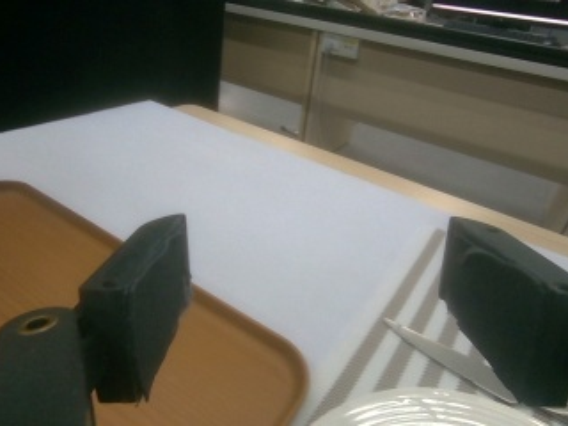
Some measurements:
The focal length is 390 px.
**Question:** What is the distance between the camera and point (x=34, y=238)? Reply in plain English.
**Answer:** The distance from the camera to point (x=34, y=238) comes out to 33.3 cm.

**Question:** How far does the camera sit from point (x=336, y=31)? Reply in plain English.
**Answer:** Point (x=336, y=31) lies at roughly 148.9 cm from the camera.

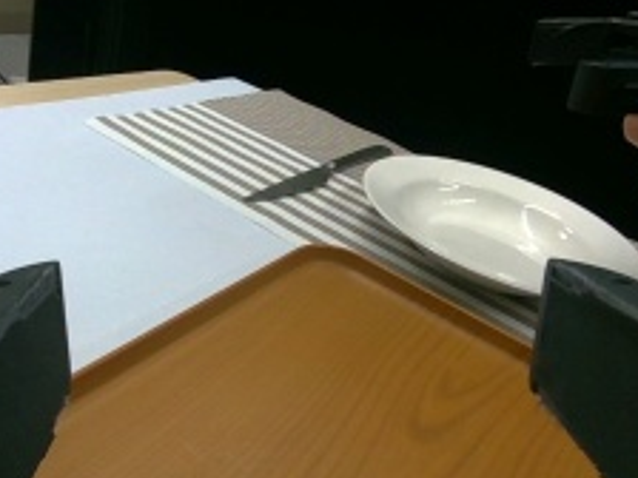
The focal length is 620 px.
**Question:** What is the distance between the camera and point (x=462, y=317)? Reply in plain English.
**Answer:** The distance from the camera to point (x=462, y=317) comes out to 39.0 cm.

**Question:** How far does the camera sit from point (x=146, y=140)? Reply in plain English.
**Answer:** Point (x=146, y=140) lies at roughly 52.0 cm from the camera.

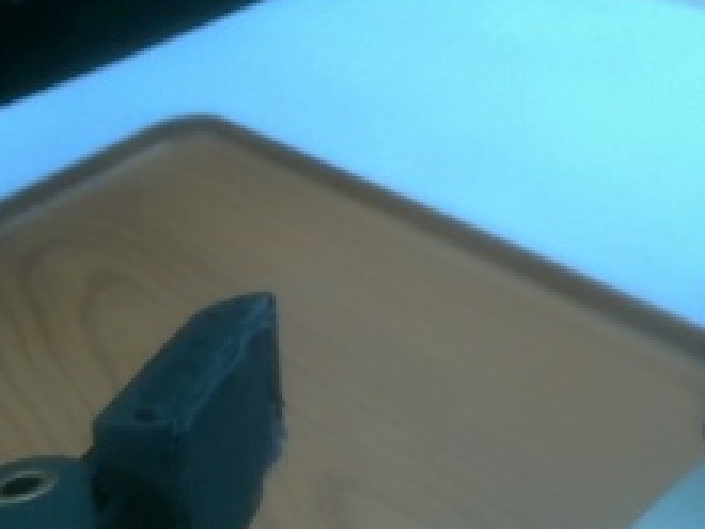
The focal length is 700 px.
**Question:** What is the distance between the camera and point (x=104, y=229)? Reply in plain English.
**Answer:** The distance from the camera to point (x=104, y=229) comes out to 36.8 cm.

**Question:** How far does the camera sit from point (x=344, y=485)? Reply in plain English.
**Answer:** Point (x=344, y=485) lies at roughly 22.6 cm from the camera.

